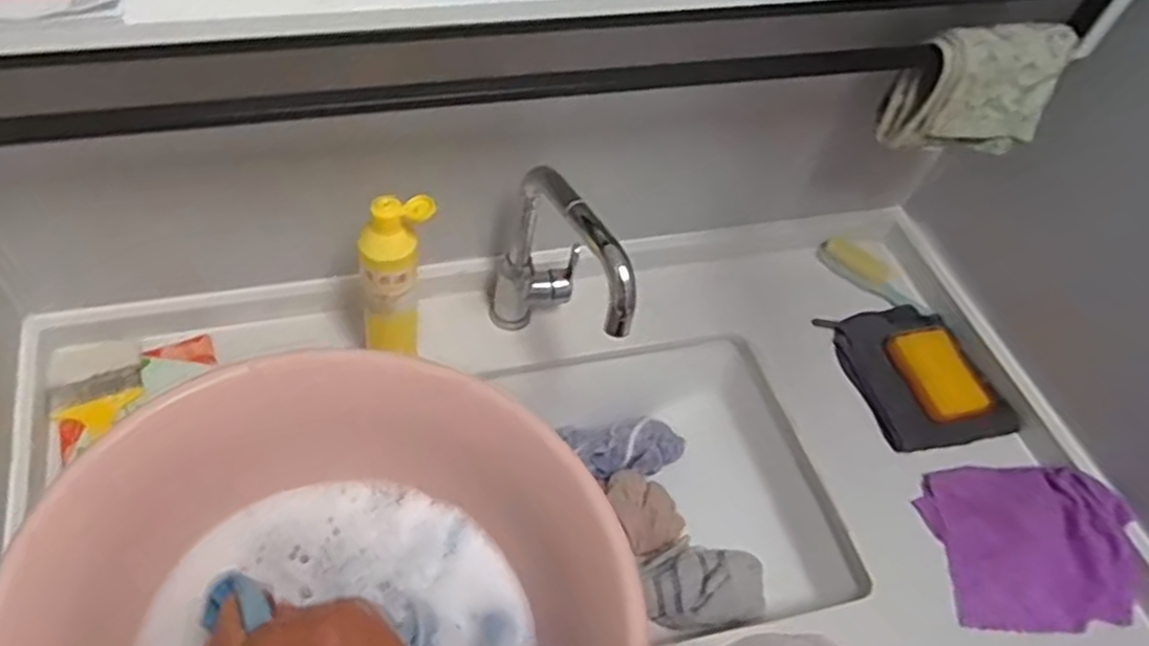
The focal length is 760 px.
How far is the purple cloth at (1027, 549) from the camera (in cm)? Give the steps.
Opposite edges: (917, 512), (1130, 512)
Real size ≈ 21.3 cm
Size in pixels = 1130 - 917 = 213 px
Distance = focal length · real size / size in pixels = 760 · 21.3 / 213 = 76.0 cm
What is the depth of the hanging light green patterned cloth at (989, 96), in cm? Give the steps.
Opposite edges: (876, 138), (1075, 32)
Real size ≈ 20.7 cm
Size in pixels = √((1075 - 876)² + (138 - 32)²) = 225 px
Distance = focal length · real size / size in pixels = 760 · 20.7 / 225 = 69.9 cm
